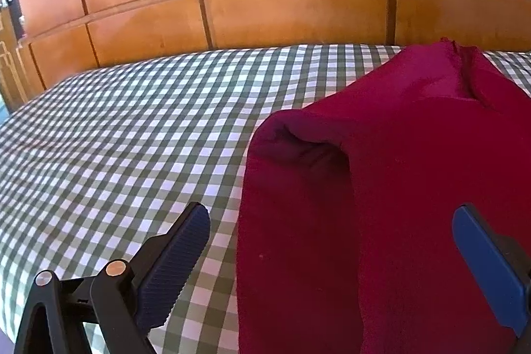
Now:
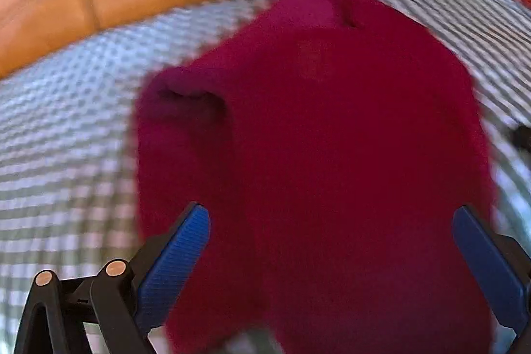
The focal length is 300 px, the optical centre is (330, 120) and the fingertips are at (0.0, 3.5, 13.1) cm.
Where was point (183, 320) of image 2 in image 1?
out of view
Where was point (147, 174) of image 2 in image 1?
[251, 210]
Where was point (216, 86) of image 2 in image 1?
[339, 139]
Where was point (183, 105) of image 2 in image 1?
[299, 149]
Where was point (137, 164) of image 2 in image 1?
[240, 195]
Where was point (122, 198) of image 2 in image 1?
[218, 226]
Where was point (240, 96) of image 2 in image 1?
[361, 152]
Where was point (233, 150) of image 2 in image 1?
[346, 207]
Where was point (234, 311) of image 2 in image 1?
out of view
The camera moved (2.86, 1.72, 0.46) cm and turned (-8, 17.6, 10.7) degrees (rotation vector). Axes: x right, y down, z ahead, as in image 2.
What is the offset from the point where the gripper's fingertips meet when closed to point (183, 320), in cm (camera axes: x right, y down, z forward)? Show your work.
In image 1: out of view, so can't triangulate
Depth ≈ 14.4 cm
Right of the camera ≈ -9.5 cm
Down from the camera ≈ 12.9 cm
Offset = (right, down, depth) - fingertips = (-9.5, 12.9, 14.4) - (0.0, 3.5, 13.1) = (-9.5, 9.4, 1.3) cm
Between the fingers? no
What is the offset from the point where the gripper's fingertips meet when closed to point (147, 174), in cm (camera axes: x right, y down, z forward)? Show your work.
In image 1: (251, 210)
Lens distortion: too large to triangulate
Depth ≈ 21.9 cm
Right of the camera ≈ -15.7 cm
Down from the camera ≈ 4.6 cm
Offset = (right, down, depth) - fingertips = (-15.7, 4.6, 21.9) - (0.0, 3.5, 13.1) = (-15.7, 1.1, 8.8) cm
Between the fingers? no
